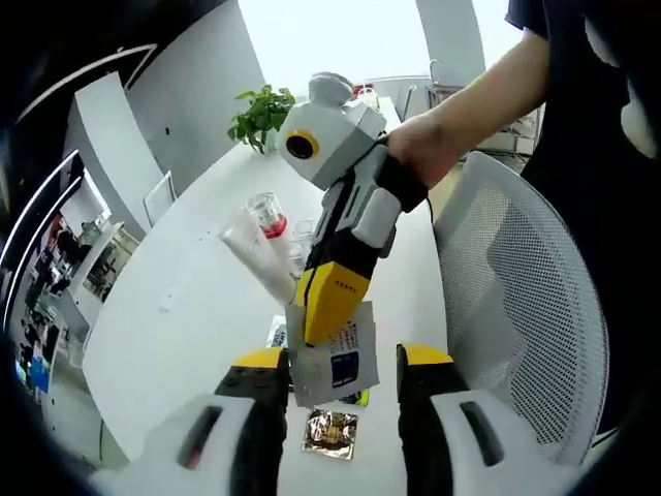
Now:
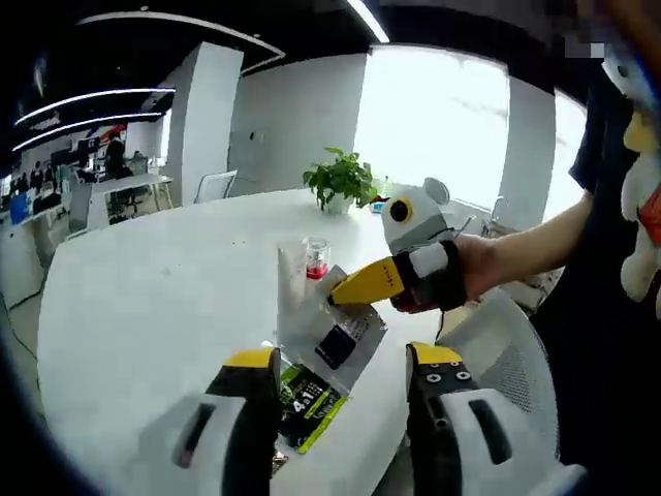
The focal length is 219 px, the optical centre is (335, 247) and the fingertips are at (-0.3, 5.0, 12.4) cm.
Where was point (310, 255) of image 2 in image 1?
[260, 216]
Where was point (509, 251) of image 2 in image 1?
[459, 118]
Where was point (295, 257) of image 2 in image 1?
[245, 230]
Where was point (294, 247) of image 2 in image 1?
[239, 222]
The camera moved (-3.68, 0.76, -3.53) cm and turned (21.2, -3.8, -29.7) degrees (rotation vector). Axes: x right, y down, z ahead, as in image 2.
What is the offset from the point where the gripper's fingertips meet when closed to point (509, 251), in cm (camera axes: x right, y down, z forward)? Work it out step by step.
In image 1: (459, 118)
Lens distortion: too large to triangulate
Estimated depth ≈ 19.3 cm
Right of the camera ≈ 20.2 cm
Down from the camera ≈ 0.5 cm
From the fingertips = (right, down, depth) − fingertips = (20.2, 0.5, 19.3) − (-0.3, 5.0, 12.4) = (20.5, -4.5, 6.9) cm
Between the fingers? no
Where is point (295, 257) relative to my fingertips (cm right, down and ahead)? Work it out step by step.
In image 1: (245, 230)
Lens distortion: too large to triangulate
Estimated depth ≈ 27.0 cm
Right of the camera = (x − centre x) × depth / focal length = (295 − 335) × 27.0 / 219 = -4.9 cm
Down from the camera = (y − centre y) × depth / focal length = (257 − 247) × 27.0 / 219 = 1.2 cm
From the fingertips = (right, down, depth) − fingertips = (-4.9, 1.2, 27.0) − (-0.3, 5.0, 12.4) = (-4.6, -3.8, 14.6) cm
Between the fingers? no
